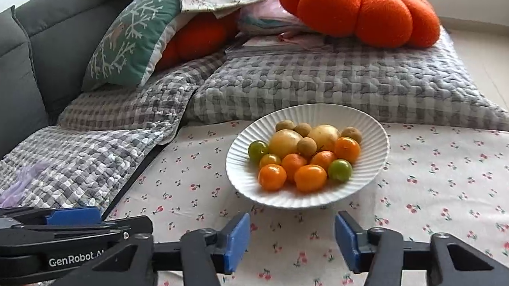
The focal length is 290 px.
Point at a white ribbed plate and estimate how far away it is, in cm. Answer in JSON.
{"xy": [375, 144], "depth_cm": 36.3}
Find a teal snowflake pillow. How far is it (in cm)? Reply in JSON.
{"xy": [126, 57], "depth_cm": 55.4}
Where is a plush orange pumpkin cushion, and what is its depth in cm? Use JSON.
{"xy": [371, 7], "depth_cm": 47.8}
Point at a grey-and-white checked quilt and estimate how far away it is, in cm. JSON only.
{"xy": [419, 86], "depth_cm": 43.3}
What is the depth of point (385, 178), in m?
0.360
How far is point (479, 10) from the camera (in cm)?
172.6
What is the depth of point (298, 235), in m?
0.319
